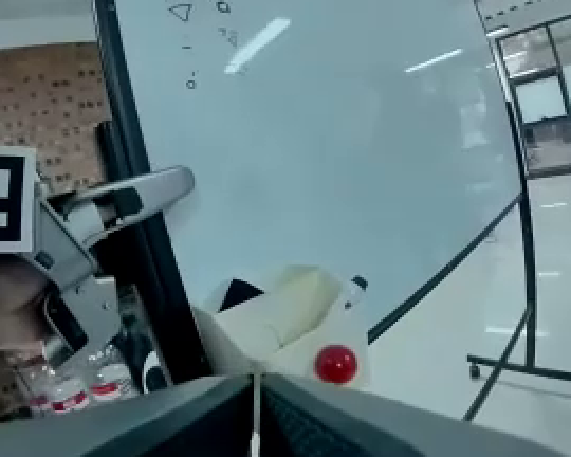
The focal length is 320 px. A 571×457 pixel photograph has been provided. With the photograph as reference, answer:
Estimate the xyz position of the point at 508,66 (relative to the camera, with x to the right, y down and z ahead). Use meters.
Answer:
(3.540, -2.525, 4.206)

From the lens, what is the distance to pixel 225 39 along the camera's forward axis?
0.984 ft

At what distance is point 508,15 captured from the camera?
379.0 centimetres

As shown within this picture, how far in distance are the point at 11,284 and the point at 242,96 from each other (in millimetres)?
262

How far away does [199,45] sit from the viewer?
282 millimetres

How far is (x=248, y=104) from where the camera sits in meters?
0.315

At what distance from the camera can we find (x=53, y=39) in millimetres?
1615

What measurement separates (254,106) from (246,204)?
0.104m

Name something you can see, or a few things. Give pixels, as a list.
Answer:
- whiteboard (309, 70)

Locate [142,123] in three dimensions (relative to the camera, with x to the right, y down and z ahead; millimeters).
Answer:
(-120, -88, 248)

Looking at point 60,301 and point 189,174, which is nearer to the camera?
point 60,301

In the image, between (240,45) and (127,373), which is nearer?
(240,45)

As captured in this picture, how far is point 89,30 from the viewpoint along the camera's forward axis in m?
1.768

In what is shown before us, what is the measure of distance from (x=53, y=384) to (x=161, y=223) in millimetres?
1687

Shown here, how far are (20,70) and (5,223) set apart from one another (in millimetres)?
2200

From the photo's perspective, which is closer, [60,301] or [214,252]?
[60,301]

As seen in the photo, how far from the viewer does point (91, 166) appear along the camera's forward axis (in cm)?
180.7

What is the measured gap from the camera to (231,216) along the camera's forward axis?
0.297m
